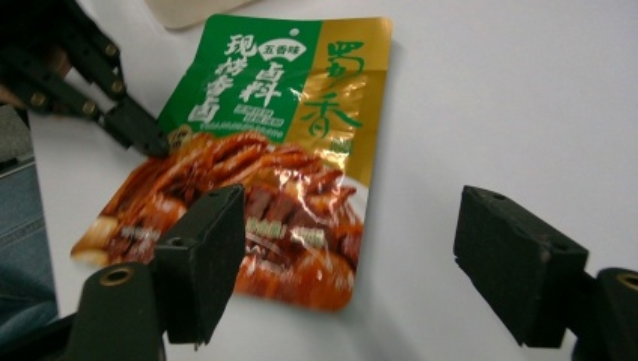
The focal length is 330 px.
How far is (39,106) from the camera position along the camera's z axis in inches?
7.21

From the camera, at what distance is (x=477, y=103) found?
232 millimetres

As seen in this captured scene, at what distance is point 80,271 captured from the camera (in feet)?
0.62

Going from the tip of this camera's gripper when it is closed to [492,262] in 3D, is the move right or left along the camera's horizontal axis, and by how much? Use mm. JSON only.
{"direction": "right", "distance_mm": 34}

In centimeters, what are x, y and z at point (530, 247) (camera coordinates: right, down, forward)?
(4.4, 1.4, 6.8)

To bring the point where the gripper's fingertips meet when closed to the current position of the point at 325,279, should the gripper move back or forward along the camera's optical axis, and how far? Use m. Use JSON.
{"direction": "forward", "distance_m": 0.054}

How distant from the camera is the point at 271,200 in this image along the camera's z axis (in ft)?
0.62

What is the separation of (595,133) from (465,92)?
0.275 feet

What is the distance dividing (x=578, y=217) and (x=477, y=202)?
0.14 m

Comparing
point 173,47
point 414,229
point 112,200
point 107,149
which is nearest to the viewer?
point 414,229

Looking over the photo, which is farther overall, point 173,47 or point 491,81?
point 173,47

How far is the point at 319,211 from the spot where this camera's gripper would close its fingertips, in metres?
0.08

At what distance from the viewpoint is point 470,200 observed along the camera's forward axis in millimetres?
91

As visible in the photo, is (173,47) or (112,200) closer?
(112,200)

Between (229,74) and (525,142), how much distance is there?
220mm

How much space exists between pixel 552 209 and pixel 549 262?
0.15 metres

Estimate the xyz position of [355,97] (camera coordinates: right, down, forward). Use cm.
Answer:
(2.7, -6.0, 23.5)

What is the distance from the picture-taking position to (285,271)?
170 millimetres

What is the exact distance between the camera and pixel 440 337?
0.505 feet

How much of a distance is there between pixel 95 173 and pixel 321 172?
0.528ft

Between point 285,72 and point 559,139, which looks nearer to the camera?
point 559,139

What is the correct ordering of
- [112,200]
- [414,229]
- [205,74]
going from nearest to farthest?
[414,229] < [112,200] < [205,74]

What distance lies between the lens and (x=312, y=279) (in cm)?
16.7

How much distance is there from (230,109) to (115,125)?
0.242 feet

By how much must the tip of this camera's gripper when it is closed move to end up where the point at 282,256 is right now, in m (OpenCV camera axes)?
(-0.028, 0.034, 0.061)

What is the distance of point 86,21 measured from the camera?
19.8 centimetres

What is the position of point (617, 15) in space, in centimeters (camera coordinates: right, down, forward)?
(25.0, -13.7, 27.3)
